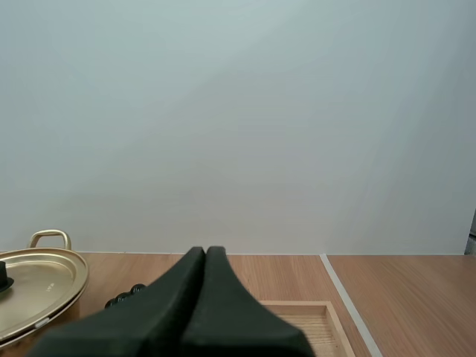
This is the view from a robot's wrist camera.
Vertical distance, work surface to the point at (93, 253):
0.0 centimeters
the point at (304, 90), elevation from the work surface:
27.9 centimeters
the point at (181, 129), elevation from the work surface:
21.9 centimeters
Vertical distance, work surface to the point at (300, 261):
0.0 centimeters
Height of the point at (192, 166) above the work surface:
15.9 centimeters
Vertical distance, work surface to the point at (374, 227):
5.3 centimeters
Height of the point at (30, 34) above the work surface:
35.2 centimeters
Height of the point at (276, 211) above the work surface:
8.3 centimeters
